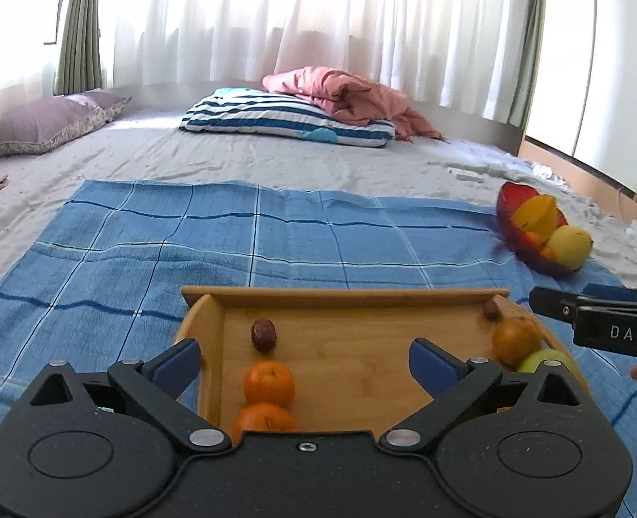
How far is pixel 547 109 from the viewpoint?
125.2cm

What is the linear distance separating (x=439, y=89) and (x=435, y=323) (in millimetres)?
1560

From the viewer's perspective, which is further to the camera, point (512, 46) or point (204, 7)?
point (512, 46)

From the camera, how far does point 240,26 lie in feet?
3.96

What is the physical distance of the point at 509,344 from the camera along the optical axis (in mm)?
269

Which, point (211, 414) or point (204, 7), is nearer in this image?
point (211, 414)

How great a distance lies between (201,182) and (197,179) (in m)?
0.02

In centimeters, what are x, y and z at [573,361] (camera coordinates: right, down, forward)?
(25.4, 10.1, 24.8)

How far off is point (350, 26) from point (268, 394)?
5.275 ft

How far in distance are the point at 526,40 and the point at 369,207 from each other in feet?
5.76

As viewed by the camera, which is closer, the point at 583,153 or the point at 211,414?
the point at 211,414

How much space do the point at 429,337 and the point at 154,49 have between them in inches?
63.14

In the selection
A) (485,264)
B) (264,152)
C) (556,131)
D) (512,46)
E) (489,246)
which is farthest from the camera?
(512,46)

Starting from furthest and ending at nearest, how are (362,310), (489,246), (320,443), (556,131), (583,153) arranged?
(556,131) → (583,153) → (489,246) → (362,310) → (320,443)

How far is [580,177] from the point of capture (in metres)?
1.10

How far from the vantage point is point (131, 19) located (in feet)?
3.46

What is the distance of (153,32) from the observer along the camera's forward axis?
44.58 inches

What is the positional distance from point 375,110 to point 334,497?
1.13m

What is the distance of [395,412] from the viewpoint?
236 millimetres

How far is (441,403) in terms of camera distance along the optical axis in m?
0.07

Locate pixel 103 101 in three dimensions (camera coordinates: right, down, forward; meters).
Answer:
(-0.899, -0.667, 1.084)

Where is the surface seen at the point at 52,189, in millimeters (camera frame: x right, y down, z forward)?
(-531, -140, 503)

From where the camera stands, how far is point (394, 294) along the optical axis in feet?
1.11
